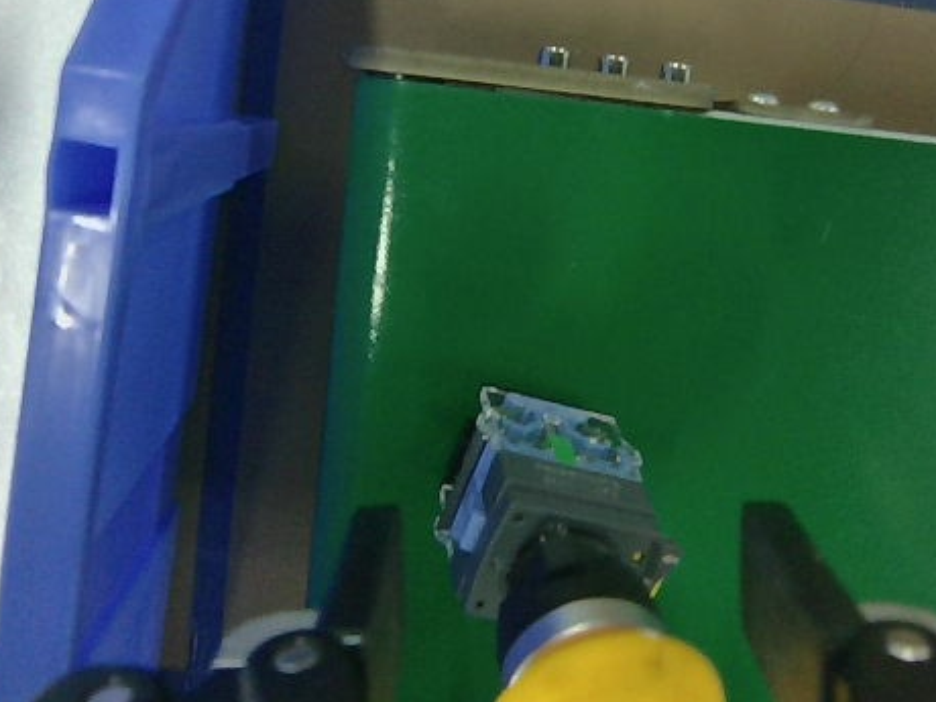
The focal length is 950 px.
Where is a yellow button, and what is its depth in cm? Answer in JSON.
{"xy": [615, 664], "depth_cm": 13.6}
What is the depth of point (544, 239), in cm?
22.3
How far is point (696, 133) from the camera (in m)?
0.220
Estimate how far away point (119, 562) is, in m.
0.208
